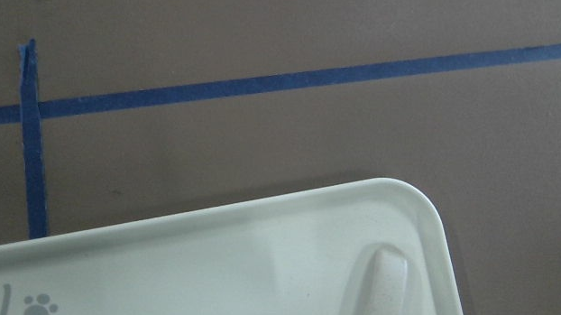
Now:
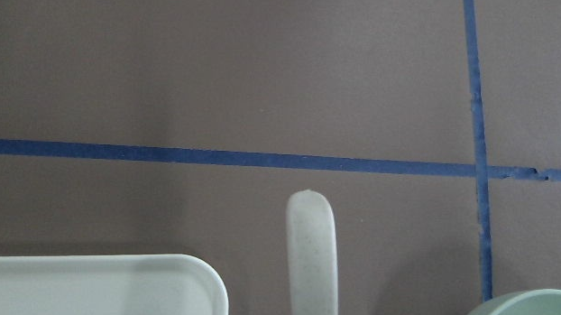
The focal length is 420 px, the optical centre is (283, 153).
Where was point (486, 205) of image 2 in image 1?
out of view
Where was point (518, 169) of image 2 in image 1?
out of view
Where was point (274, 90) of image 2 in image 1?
out of view
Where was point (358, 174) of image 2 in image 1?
[533, 63]
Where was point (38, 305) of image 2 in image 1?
[230, 262]
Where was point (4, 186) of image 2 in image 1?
[161, 139]
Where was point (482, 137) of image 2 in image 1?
out of view
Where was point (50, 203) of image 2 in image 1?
[214, 150]
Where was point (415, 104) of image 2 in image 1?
out of view
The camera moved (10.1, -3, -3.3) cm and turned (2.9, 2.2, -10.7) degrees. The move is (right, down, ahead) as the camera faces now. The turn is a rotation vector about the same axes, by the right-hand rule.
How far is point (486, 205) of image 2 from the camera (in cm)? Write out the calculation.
Same point in image 1: out of view, so can't triangulate
Depth by eye ≈ 32.2 cm
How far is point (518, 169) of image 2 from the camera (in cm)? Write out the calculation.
Same point in image 1: out of view, so can't triangulate
Depth by eye ≈ 33.2 cm
